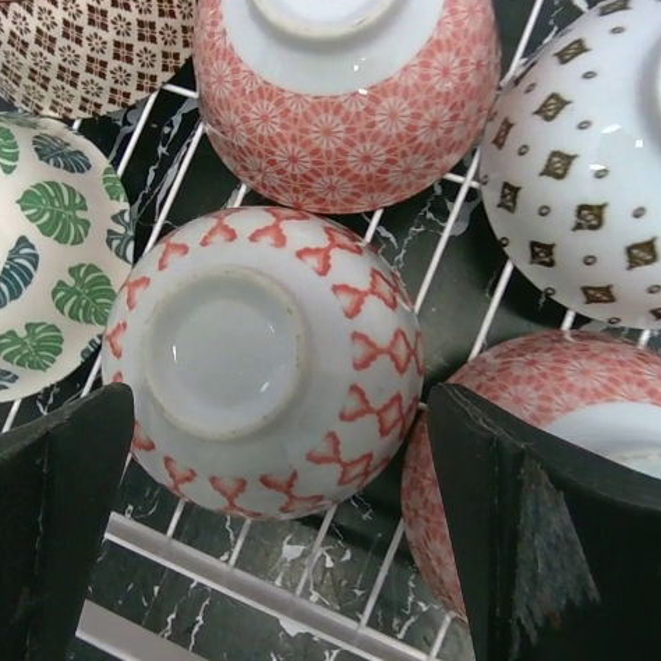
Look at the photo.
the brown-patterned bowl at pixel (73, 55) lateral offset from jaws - left by 76 millimeters
